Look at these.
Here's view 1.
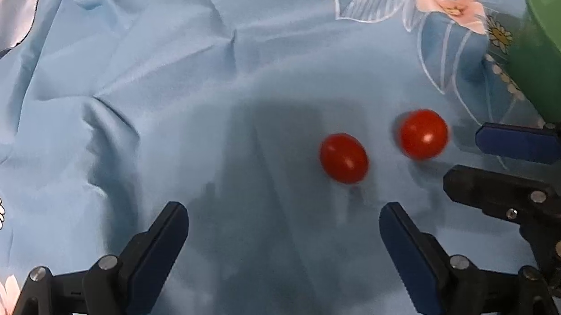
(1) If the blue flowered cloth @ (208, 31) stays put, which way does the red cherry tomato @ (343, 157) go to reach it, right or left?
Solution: Left.
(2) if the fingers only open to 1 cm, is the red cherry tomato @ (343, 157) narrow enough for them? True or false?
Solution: False.
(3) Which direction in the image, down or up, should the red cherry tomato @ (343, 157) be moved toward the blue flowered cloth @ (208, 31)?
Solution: Up.
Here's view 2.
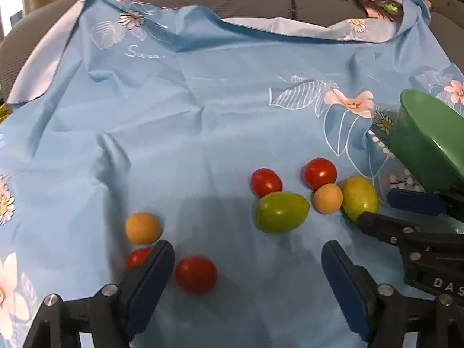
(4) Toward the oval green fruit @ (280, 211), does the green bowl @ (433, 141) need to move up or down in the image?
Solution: Down.
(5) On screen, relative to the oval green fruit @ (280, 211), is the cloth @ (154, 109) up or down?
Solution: Up.
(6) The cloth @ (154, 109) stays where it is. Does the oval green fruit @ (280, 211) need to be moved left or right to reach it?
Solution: Left.
